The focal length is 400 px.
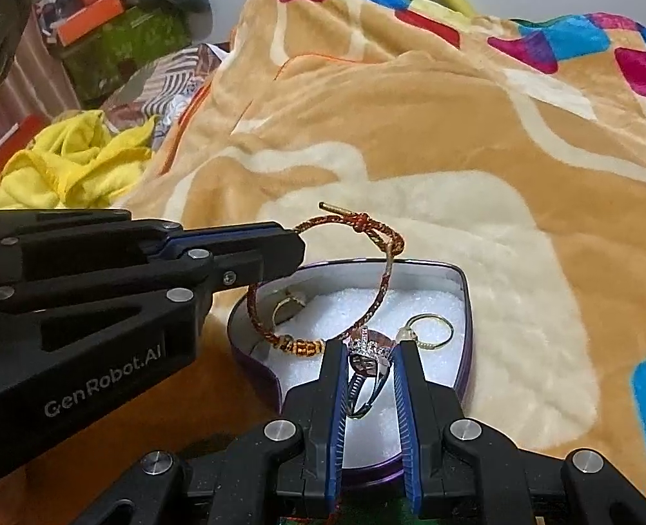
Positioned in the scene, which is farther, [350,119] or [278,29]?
[278,29]

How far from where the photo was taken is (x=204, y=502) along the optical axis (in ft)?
0.207

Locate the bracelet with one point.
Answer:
[371, 249]

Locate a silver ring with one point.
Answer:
[367,355]

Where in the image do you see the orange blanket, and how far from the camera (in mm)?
(506, 152), 225 mm

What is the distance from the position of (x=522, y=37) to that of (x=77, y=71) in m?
1.719

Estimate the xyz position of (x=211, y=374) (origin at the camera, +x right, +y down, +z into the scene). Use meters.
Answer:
(-0.053, 0.052, 0.177)

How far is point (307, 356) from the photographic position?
153 mm

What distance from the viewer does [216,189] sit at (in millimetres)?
261

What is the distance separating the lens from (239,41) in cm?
57.8

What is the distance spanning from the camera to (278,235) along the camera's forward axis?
147mm

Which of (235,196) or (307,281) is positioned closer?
(307,281)

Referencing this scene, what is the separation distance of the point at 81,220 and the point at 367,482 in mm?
139

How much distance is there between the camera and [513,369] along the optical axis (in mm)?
150

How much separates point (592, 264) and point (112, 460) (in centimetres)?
24.5

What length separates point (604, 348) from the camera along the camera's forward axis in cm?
14.2

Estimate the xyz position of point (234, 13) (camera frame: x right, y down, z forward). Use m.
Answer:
(-0.406, -1.057, 1.438)

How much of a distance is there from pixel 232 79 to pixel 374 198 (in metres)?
0.400

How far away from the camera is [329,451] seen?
7.4cm

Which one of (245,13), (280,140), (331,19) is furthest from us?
(245,13)

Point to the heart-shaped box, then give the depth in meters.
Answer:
[458, 281], 0.158 meters
